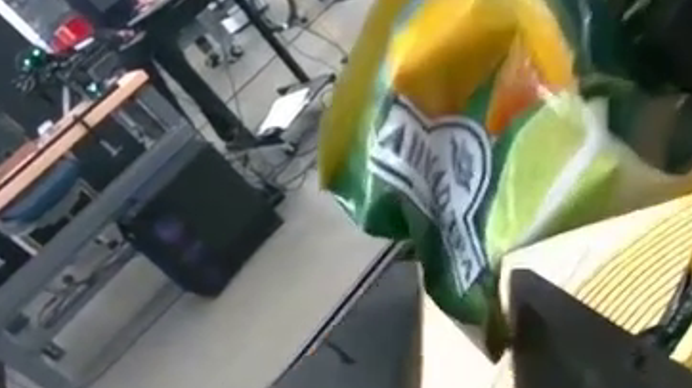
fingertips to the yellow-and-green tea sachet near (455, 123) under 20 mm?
No.
